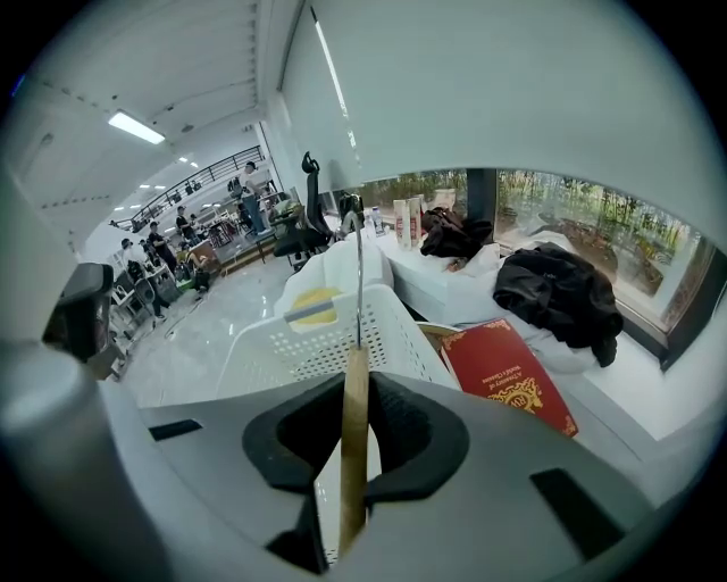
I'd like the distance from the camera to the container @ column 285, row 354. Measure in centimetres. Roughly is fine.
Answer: 28 centimetres
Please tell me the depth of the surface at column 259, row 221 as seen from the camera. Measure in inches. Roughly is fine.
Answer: 136 inches
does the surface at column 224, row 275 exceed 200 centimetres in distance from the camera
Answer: yep
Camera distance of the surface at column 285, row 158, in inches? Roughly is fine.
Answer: 88 inches
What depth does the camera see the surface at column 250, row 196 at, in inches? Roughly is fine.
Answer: 124 inches
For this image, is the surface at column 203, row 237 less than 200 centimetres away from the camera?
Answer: nope
